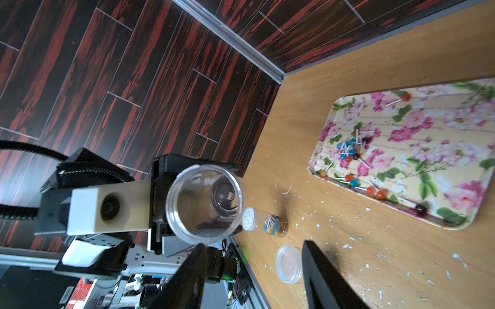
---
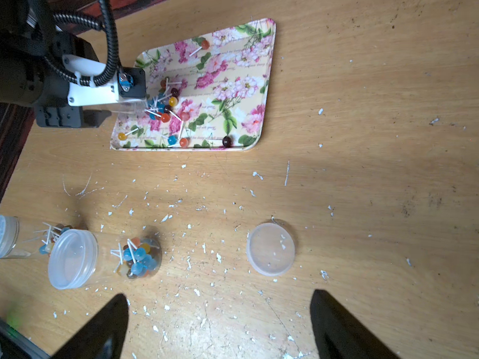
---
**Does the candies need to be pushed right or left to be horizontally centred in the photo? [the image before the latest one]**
left

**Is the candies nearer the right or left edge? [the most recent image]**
left

